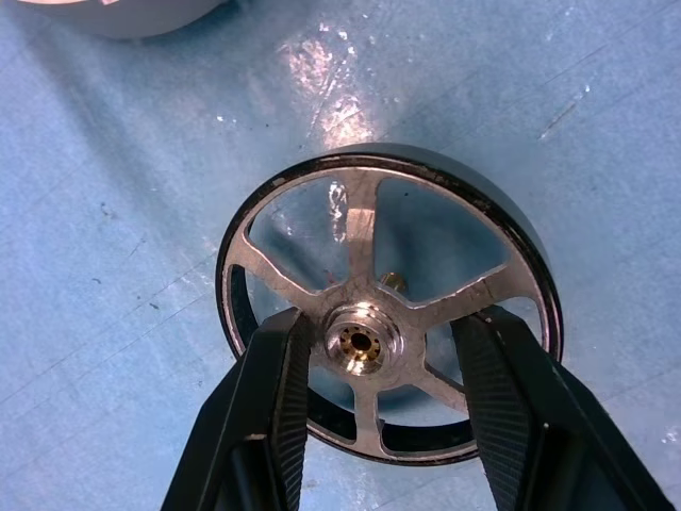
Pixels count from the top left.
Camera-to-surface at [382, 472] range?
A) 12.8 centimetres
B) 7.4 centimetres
A
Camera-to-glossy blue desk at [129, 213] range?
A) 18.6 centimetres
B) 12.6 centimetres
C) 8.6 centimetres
B
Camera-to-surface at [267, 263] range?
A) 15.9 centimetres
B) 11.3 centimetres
B
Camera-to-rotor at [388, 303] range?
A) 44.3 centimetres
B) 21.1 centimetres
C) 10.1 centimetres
C
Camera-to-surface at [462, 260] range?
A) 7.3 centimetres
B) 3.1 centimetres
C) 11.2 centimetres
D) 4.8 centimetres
C
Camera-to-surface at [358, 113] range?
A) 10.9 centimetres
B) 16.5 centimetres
A
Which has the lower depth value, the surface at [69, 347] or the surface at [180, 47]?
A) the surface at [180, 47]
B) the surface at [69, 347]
A
